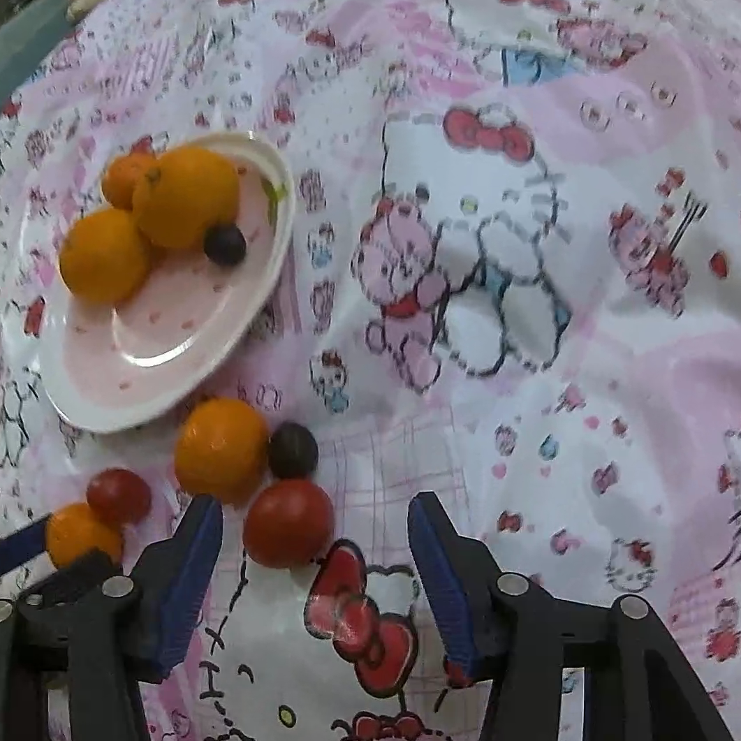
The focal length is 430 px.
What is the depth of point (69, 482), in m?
0.236
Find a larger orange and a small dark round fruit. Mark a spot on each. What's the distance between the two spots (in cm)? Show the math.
Larger orange: pixel (221, 448), depth: about 15.9 cm
Small dark round fruit: pixel (295, 454), depth: about 16.3 cm
Difference in the image plane: about 2.8 cm
Depth difference = 16.3 - 15.9 = 0.4 cm
Total distance = sqrt(difference in the image plane^2 + depth difference^2) = sqrt(2.8^2 + 0.4^2) = 2.8 cm
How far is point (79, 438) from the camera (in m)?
0.241
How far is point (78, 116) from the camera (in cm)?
34.6
